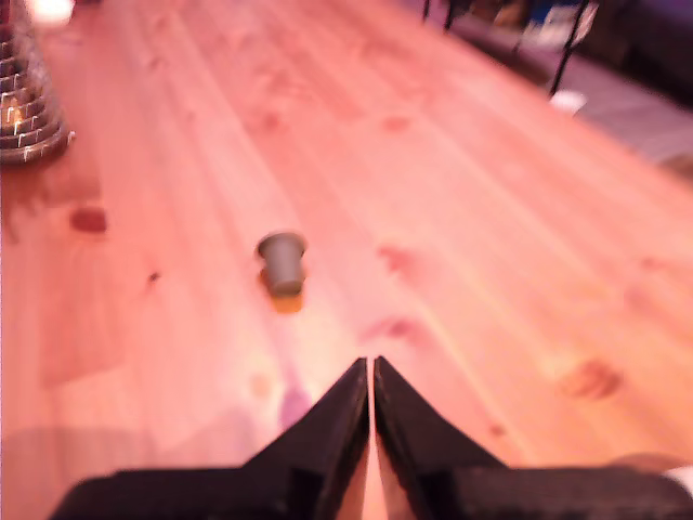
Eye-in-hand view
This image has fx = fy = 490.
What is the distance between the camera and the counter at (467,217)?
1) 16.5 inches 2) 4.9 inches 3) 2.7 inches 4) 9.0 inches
1
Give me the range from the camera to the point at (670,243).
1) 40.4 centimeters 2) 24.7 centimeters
1
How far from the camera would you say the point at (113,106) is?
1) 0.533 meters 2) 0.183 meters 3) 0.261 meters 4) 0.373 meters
1
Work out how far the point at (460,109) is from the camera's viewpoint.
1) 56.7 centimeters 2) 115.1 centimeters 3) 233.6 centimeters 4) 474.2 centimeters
1
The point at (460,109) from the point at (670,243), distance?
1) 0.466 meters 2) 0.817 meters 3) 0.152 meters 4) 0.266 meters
4
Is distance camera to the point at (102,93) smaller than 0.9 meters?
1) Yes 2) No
1
